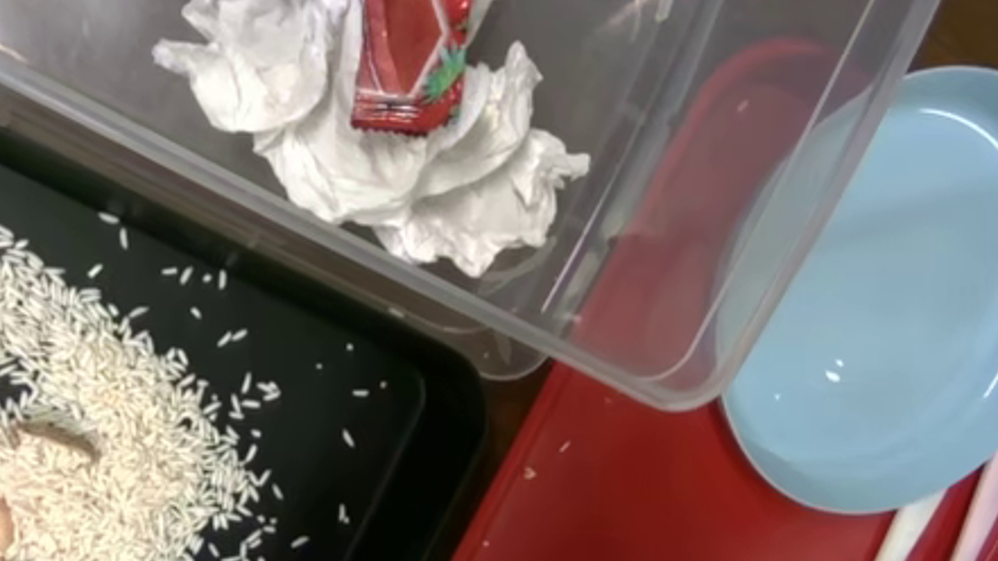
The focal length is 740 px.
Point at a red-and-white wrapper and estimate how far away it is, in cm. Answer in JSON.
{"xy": [413, 48], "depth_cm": 21.0}
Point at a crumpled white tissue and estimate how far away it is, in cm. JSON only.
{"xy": [360, 150], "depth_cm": 21.8}
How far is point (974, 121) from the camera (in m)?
0.311
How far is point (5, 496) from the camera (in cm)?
24.0
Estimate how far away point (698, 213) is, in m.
0.258
